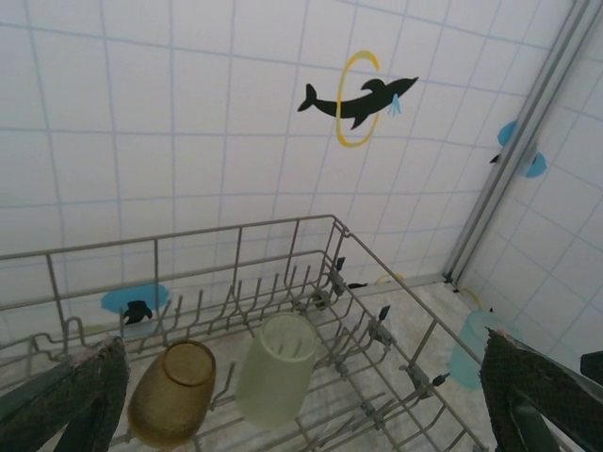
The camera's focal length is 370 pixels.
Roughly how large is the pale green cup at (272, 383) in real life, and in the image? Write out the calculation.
Physical size ≈ 12.3 cm
Edge pixels: (257, 426), (297, 314)
Apparent size = √((297 − 257)² + (426 − 314)²) = 119 px
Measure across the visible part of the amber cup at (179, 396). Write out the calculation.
Physical size ≈ 6.6 cm
Edge pixels: (141, 377), (206, 410)
Apparent size = √((206 − 141)² + (410 − 377)²) = 73 px
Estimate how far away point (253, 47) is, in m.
0.41
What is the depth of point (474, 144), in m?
0.64
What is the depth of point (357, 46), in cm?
45.8
